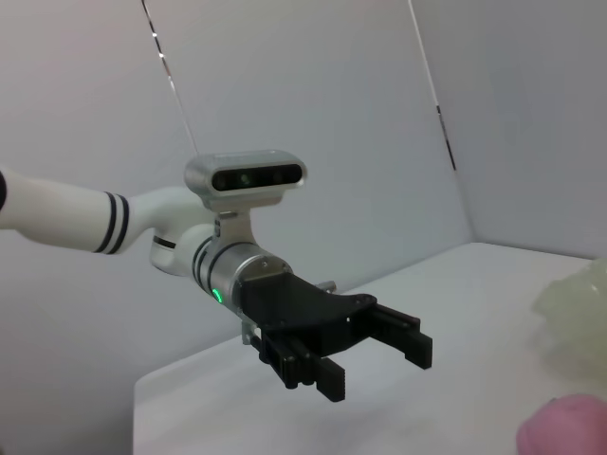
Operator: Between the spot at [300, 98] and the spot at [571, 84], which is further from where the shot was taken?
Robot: The spot at [300, 98] is the more distant one.
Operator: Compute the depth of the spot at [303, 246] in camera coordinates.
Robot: Maybe 907mm.
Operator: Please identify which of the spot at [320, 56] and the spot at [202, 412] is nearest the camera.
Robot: The spot at [202, 412], it seems.
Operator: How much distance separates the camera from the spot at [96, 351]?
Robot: The spot at [96, 351] sits about 831mm away.
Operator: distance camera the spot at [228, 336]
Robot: The depth is 887mm.
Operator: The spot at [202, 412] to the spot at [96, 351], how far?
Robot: They're about 261mm apart.
